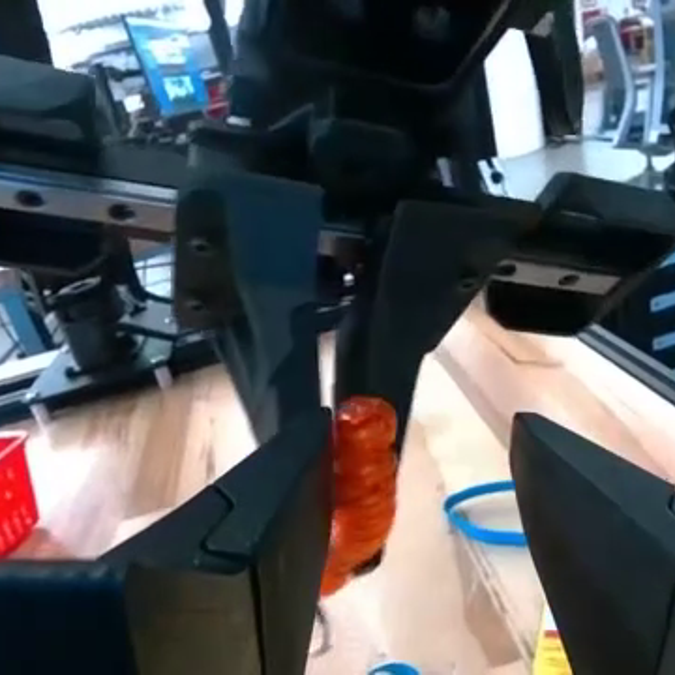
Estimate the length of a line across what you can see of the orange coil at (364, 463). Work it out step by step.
Actual size ≈ 3.2 cm
Endpoints: (356, 566), (370, 398)
Size in the image = √((370 - 356)² + (566 - 398)²) = 169 px
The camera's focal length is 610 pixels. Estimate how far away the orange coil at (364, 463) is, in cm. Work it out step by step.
Depth = focal length · actual size / size in the image = 610 · 3.2 / 169 = 11.6 cm
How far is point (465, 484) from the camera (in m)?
0.309
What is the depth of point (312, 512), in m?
0.080
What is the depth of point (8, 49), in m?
0.414
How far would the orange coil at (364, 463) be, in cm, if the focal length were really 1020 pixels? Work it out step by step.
Depth = focal length · actual size / size in the image = 1020 · 3.2 / 169 = 19.3 cm
